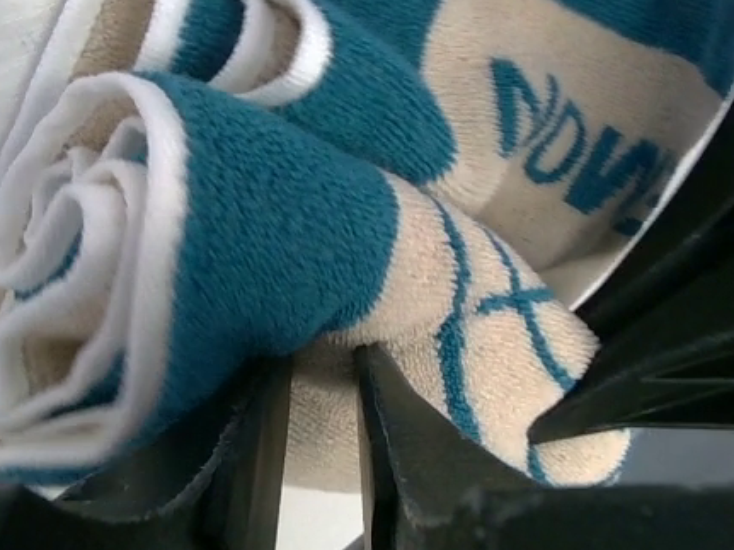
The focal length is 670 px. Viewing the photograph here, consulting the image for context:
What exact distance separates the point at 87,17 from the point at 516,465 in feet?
0.476

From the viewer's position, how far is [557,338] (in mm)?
164

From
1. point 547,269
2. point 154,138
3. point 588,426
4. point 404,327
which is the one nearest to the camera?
point 154,138

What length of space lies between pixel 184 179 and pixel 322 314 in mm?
35

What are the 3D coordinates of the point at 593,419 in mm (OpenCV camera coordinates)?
(59, 38, 175)

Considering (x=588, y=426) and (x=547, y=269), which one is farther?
(x=547, y=269)

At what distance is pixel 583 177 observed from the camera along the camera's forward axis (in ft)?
0.635

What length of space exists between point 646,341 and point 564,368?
2.0cm

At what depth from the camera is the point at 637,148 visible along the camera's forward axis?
0.195 meters

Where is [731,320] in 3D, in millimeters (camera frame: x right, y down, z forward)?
(78, 10, 142)

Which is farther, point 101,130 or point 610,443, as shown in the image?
point 610,443

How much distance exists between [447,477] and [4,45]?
11.1 centimetres

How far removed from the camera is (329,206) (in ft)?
0.386

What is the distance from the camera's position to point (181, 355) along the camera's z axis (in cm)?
11.1

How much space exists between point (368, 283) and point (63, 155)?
0.062m

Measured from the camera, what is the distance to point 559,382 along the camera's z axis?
16.6 centimetres

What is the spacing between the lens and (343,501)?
252 mm

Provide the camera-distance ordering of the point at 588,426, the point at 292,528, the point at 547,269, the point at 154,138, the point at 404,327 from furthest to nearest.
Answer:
1. the point at 292,528
2. the point at 547,269
3. the point at 588,426
4. the point at 404,327
5. the point at 154,138

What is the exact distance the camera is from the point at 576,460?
185 millimetres

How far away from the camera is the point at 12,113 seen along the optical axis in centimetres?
12.7

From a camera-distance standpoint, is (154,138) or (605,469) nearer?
(154,138)

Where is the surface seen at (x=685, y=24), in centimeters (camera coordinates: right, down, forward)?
(8.9, -7.0, 18.1)

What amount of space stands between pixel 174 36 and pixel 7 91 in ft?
0.112
